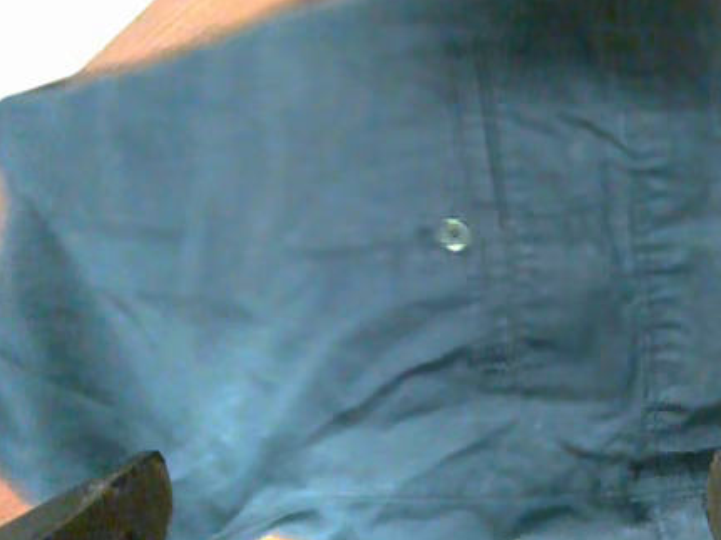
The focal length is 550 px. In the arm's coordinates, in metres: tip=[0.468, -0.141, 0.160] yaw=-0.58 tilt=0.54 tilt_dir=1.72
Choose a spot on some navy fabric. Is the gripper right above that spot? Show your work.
Navy fabric: pixel (400, 395)
Going straight down, the gripper lands at: (563, 367)
Error right in the picture ≈ -0.074 m
Error up in the picture ≈ -0.018 m
Picture right, in the arm's axes = (cos(yaw), sin(yaw)) = (cos(-0.58), sin(-0.58)) = (0.836, -0.548)
Picture up, in the arm's axes = (-sin(yaw), cos(yaw)) = (0.548, 0.836)
Move = error right * picture right + error up * picture up = -0.074 * (0.836, -0.548) + (-0.018) * (0.548, 0.836) = (-0.072, 0.026) m
Goal = tip + move = (0.468, -0.141) + (-0.072, 0.026) = (0.396, -0.115) m
Distance to move = sqrt((-0.072)^2 + 0.026^2) = 0.077 m
Lined up (within 0.02 m)? 0.077 >= 0.02, so no
